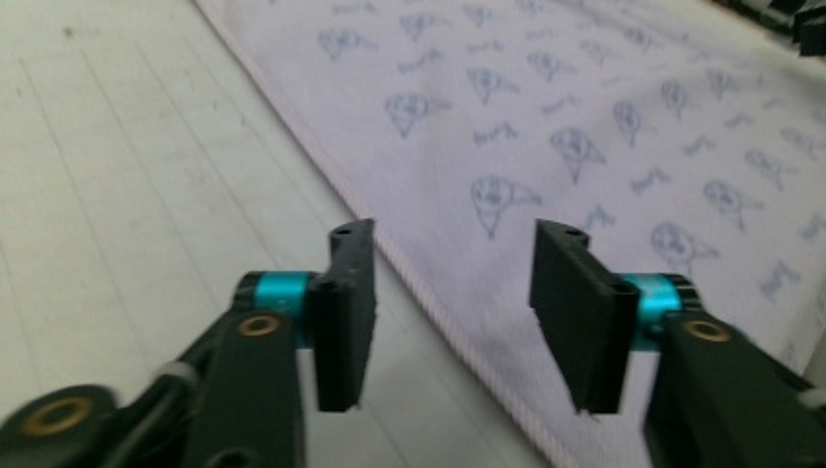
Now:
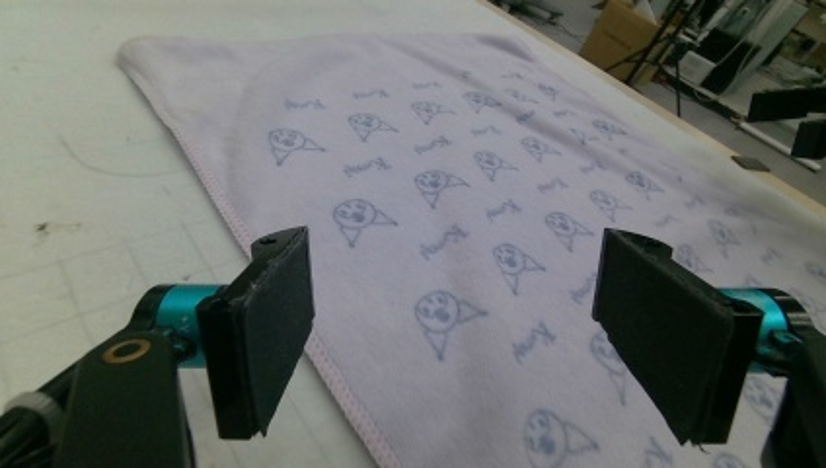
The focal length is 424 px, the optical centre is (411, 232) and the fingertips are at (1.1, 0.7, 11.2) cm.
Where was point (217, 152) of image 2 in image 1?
out of view
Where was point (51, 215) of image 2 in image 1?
[74, 21]
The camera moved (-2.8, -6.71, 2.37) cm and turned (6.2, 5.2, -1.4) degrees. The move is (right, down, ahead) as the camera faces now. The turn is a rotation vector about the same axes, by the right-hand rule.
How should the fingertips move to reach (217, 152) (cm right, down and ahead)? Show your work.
Match in image 1: out of view, so can't triangulate
Depth by eye ≈ 19.8 cm
Right of the camera = (x − centre x) × depth ÷ focal length = (217 − 411) × 19.8 ÷ 424 = -9.1 cm
Down from the camera = (y − centre y) × depth ÷ focal length = (152 − 232) × 19.8 ÷ 424 = -3.7 cm
Offset = (right, down, depth) − fingertips = (-9.1, -3.7, 19.8) − (1.1, 0.7, 11.2) = (-10.2, -4.4, 8.6) cm
If I closed now, would that point be between the fingertips? no
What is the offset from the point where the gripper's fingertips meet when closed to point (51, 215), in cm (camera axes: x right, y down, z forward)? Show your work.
Match in image 1: (74, 21)
Lens distortion: small
With the camera's turn undone = (74, 21) rotated by (-6.2, -5.2, 1.4) degrees = (31, 53)
Shift in y = 53 − 215 = -162 px
Pixels from centre = 53 − 232 = -179 px
Depth = (focal length × move down − pixels from centre × move ahead) ÷ shift = (424 × (-6.71) − (-179) × 2.37) ÷ (-162) = (-2845.04 − (-424.23)) ÷ (-162) = -2420.81 ÷ (-162) = 14.9 cm
Right of the camera ≈ -12.8 cm
Down from the camera ≈ -0.6 cm
Offset = (right, down, depth) − fingertips = (-12.8, -0.6, 14.9) − (1.1, 0.7, 11.2) = (-13.9, -1.3, 3.7) cm
If I closed now, would that point be between the fingertips? no
